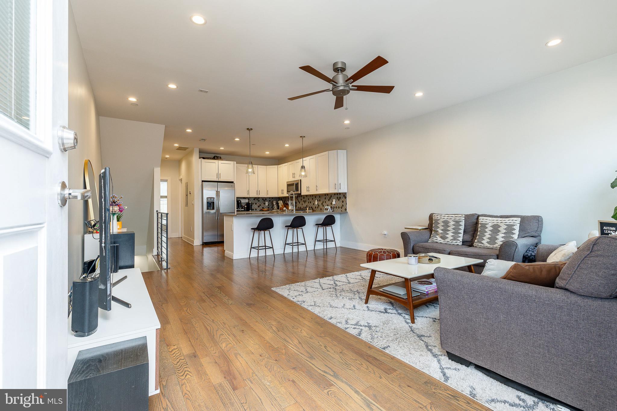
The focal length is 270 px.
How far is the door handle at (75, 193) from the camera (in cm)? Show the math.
Endpoints: (59, 194), (91, 194)
Real span ≈ 8.0 cm
Apparent span = 91 − 59 = 32 px
Distance = focal length × real span / apparent span = 270 × 8.0 / 32 = 67.5 cm
